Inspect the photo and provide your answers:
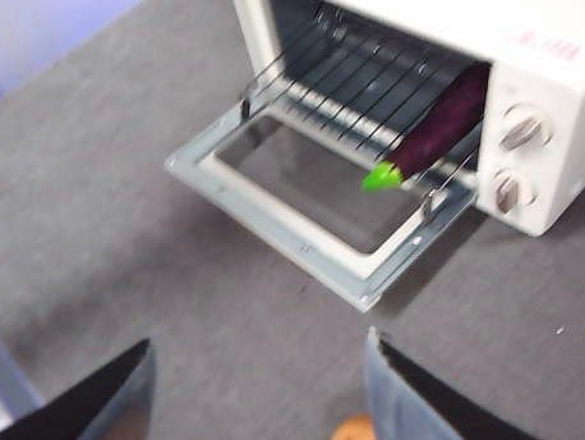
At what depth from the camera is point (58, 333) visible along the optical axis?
1.893 feet

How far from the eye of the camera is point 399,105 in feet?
1.980

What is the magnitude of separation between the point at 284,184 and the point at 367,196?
0.094 metres

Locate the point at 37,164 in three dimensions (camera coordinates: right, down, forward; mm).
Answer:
(-326, -71, 728)

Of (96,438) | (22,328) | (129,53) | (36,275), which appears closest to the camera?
(96,438)

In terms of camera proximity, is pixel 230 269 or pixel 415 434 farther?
pixel 230 269

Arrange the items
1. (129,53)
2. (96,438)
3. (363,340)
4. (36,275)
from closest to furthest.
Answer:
(96,438) < (363,340) < (36,275) < (129,53)

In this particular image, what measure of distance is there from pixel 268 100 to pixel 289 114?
3.2 cm

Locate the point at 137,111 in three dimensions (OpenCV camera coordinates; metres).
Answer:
(-0.205, -0.142, 0.757)

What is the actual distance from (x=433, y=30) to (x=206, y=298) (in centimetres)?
32.2

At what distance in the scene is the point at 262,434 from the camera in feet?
1.598

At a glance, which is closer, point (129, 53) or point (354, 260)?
point (354, 260)

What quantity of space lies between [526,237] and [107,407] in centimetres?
53.1

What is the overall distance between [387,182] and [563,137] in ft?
0.454

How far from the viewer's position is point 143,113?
75.3 cm

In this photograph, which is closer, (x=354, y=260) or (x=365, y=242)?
(x=354, y=260)

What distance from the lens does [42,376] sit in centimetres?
55.1

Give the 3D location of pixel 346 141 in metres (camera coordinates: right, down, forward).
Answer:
(0.058, -0.084, 0.620)

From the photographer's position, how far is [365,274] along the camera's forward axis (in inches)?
20.33

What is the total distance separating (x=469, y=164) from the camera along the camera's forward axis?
575 mm

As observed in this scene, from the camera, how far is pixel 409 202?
608mm

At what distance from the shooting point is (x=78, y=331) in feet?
1.885

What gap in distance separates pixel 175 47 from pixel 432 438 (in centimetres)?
80.3
